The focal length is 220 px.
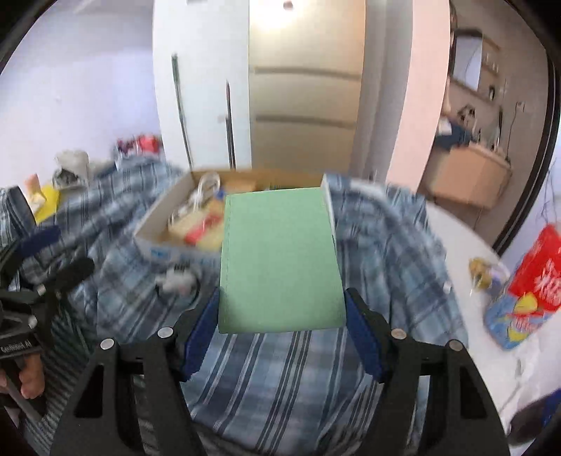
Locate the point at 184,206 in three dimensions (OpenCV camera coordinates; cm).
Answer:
(-14.9, -4.4, 31.5)

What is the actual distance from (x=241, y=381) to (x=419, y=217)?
0.348 meters

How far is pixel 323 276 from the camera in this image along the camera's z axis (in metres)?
0.118

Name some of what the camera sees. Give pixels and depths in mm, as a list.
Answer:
- flat green rectangular sponge block (281, 260): 125 mm

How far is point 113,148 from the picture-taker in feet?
6.855

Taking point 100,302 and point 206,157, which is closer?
point 100,302

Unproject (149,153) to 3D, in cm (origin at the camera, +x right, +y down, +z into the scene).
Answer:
(-175.6, -109.6, 238.0)

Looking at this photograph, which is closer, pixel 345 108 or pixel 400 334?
pixel 400 334

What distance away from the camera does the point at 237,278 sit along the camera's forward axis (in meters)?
0.120

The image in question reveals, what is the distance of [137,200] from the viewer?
1.089 feet

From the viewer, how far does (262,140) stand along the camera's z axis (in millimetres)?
1008

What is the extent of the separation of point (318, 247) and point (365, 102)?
1538mm

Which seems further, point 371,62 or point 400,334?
point 371,62

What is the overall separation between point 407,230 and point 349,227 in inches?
3.40

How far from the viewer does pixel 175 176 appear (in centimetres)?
40.9

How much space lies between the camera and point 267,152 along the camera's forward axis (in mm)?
1048

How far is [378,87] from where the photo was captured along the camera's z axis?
1.116 meters

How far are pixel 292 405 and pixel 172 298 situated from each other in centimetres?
16.6
